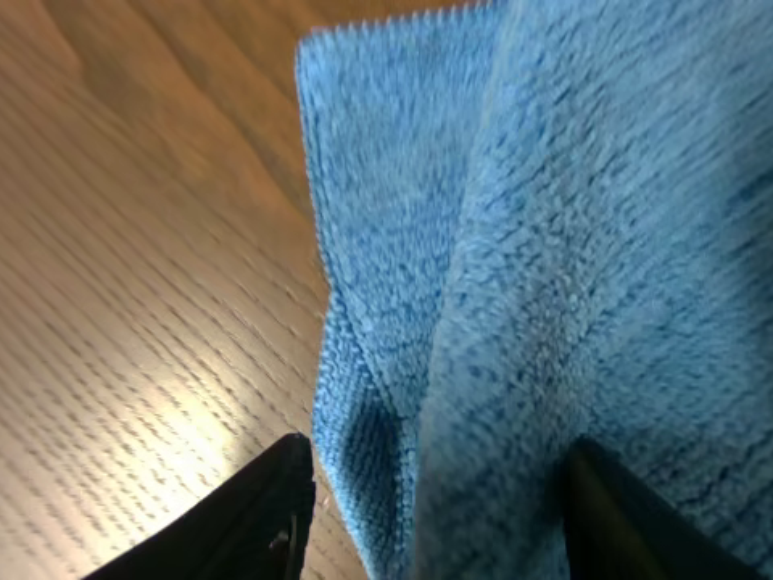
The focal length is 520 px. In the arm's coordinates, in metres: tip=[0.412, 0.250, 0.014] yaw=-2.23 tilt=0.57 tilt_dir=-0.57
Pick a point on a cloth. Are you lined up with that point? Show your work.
Cloth: pixel (632, 182)
Spot straight below the gripper: (435, 479)
Gap right in the picture ≈ 0.041 m
Gap up in the picture ≈ 0.058 m
Picture right, in the arm's axes = (cos(yaw), sin(yaw)) = (cos(-2.23), sin(-2.23)) = (-0.612, -0.790)
Picture up, in the arm's axes = (-sin(yaw), cos(yaw)) = (0.790, -0.612)
Move = gap right * picture right + gap up * picture up = 0.041 * (-0.612, -0.790) + 0.058 * (0.790, -0.612) = (0.021, -0.068) m
Target = tip + move = (0.412, 0.250) + (0.021, -0.068) = (0.433, 0.182) m
Distance to move = sqrt(0.021^2 + (-0.068)^2) = 0.071 m
Lined up (within 0.02 m)? 0.071 >= 0.02, so no
